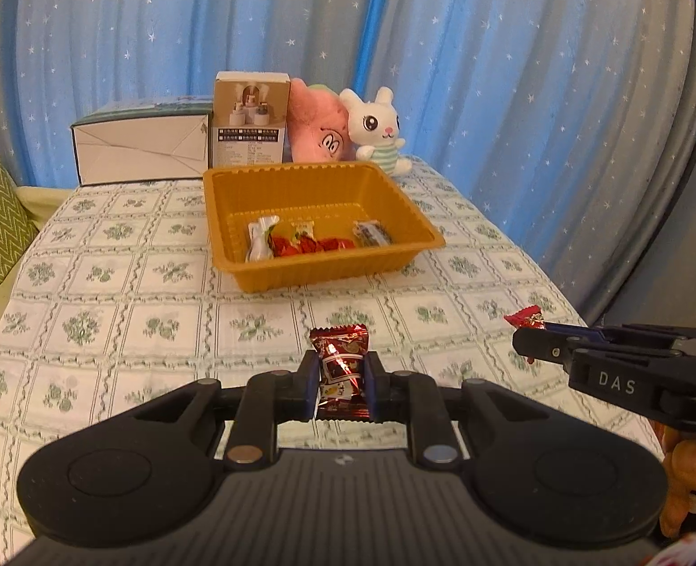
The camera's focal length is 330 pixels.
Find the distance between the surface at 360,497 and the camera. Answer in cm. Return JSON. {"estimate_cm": 5.0}
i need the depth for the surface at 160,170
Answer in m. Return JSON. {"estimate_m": 0.509}
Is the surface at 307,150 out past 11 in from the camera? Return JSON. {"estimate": true}
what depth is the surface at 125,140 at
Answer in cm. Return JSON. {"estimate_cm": 45.2}
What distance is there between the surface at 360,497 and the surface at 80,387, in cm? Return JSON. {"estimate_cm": 31.5}
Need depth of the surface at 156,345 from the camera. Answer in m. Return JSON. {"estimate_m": 0.288}
